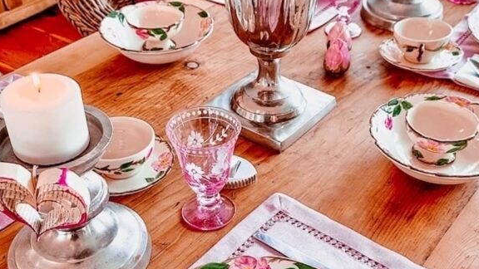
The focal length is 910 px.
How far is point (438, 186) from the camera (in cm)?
112.0
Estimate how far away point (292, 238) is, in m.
1.03
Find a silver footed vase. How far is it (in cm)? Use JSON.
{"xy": [275, 18], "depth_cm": 111.8}
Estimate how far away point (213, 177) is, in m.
1.03
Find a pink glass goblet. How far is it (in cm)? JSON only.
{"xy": [204, 163], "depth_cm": 101.6}
